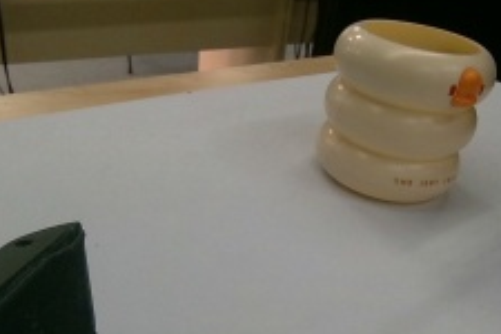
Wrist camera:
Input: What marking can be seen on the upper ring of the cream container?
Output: A small orange, beak-like shape
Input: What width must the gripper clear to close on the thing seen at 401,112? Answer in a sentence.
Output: The breadth of the thing seen at 401,112 is about 9.9 cm.
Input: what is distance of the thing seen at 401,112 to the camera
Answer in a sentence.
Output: The camera is separated from the thing seen at 401,112 by 29.2 cm.
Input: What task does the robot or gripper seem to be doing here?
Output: It seems to be approaching a cream-colored ringed container on a table, perhaps to pick it up.
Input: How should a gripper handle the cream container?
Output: Grip it gently around its sides and keep it upright, since its surface looks smooth and could slip.
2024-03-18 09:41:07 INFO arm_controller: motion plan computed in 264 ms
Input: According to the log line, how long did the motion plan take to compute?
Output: 264 ms
